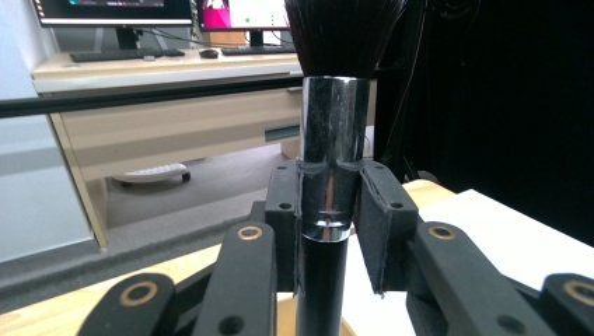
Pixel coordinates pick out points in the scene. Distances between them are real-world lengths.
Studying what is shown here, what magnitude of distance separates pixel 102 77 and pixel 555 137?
1.585 m

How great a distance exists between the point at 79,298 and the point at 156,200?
1.416 m

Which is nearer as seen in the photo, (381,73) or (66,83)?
(66,83)

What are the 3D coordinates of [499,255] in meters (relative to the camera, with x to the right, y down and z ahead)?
(0.270, 0.118, 0.400)

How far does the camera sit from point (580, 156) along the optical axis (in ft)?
3.130

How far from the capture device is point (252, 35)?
1645mm

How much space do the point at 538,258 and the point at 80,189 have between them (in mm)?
1419

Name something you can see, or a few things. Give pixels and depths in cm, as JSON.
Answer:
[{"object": "makeup brush", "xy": [329, 161], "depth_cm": 9.2}]

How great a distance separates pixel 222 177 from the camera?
1926mm

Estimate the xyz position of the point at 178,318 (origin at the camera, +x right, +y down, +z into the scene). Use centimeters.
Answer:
(-2.4, 3.1, 6.2)

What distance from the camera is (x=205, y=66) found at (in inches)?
47.75

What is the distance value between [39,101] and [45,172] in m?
0.451

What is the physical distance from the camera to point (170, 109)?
123.7 cm

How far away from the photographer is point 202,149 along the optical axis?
4.512 ft

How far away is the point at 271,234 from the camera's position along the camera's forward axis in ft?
0.231

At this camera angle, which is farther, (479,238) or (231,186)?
(231,186)

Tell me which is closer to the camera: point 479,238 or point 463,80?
point 479,238

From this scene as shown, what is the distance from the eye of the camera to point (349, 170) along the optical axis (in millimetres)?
94
